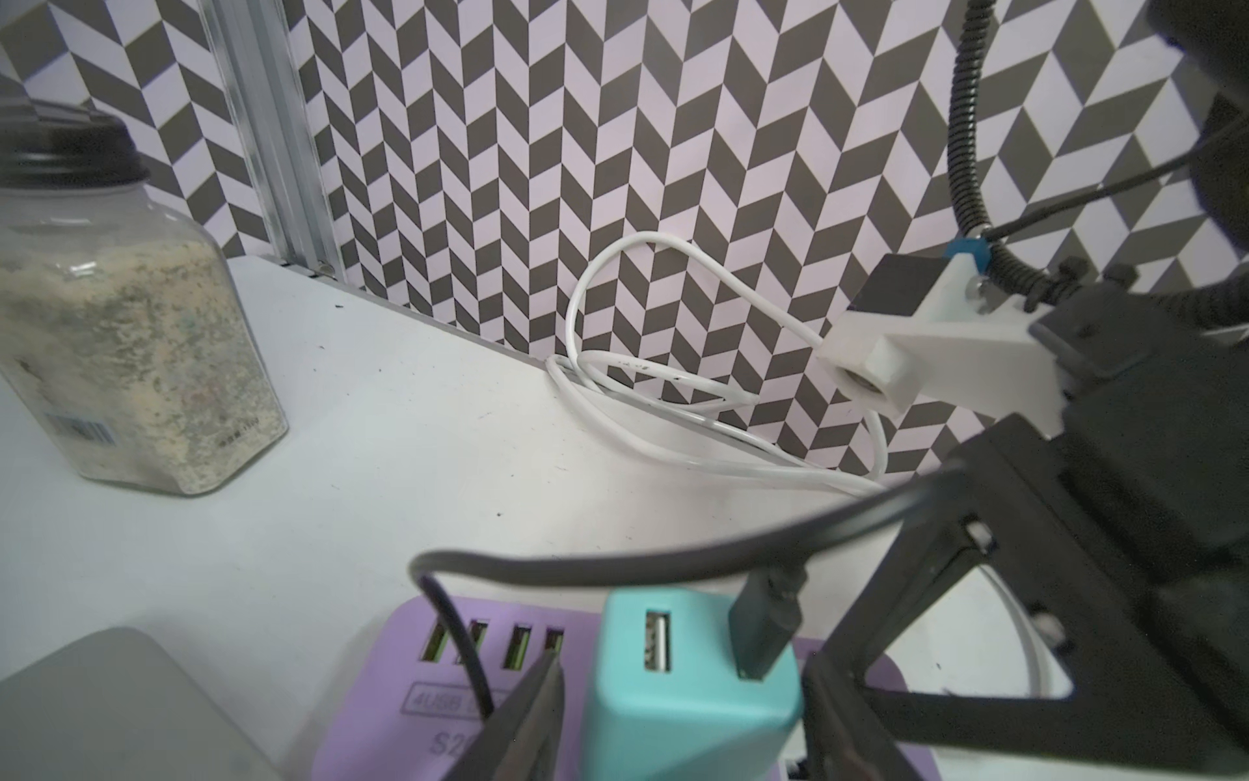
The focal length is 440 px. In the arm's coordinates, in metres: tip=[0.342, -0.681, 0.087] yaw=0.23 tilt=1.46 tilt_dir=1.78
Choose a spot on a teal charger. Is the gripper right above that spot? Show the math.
Teal charger: pixel (689, 690)
Spot straight below the gripper: (653, 659)
Offset right in the picture ≈ 0.005 m
Offset up in the picture ≈ -0.011 m
Picture right, in the arm's axes = (cos(yaw), sin(yaw)) = (cos(0.23), sin(0.23)) = (0.974, 0.228)
Picture up, in the arm's axes = (-sin(yaw), cos(yaw)) = (-0.228, 0.974)
Move = offset right · picture right + offset up · picture up = 0.005 · (0.974, 0.228) + (-0.011) · (-0.228, 0.974) = (0.007, -0.010) m
New position = tip + move = (0.342, -0.681) + (0.007, -0.010) = (0.349, -0.691) m
Length of the move = √(0.007² + (-0.010)²) = 0.012 m
Lined up (within 0.02 m)? 0.012 < 0.02, so yes
